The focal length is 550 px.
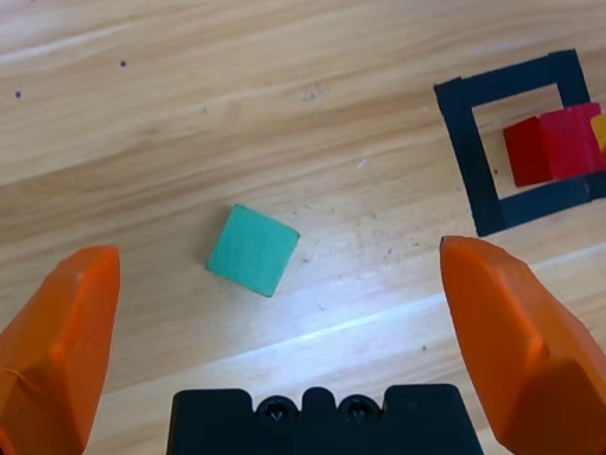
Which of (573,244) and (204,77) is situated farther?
(573,244)

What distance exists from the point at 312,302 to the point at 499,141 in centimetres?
16.2

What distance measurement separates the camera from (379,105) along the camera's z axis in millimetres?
361

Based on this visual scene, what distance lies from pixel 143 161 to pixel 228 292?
97 millimetres

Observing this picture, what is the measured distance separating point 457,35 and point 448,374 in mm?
221

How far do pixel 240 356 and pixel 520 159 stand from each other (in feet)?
0.709

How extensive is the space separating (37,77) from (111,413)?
0.212 metres

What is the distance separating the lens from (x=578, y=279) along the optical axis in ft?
1.243

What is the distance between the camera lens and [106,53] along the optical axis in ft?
1.091

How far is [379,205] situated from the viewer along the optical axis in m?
0.358

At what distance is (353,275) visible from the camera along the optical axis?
0.353 metres

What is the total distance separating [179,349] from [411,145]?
0.642 ft

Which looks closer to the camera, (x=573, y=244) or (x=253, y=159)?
(x=253, y=159)

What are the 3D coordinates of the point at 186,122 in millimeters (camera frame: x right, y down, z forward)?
(-73, -66, 339)

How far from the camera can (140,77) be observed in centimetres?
33.5

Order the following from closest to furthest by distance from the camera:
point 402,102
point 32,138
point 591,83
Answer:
point 32,138, point 402,102, point 591,83

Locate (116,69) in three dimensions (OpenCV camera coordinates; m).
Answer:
(-0.116, -0.099, 0.333)

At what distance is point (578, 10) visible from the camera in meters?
0.388

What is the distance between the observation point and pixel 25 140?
1.054 ft

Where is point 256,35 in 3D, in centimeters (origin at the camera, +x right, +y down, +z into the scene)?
(-3.0, -12.3, 34.9)

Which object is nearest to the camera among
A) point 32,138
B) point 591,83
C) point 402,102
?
point 32,138

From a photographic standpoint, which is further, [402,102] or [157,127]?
[402,102]

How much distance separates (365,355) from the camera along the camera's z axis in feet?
1.152
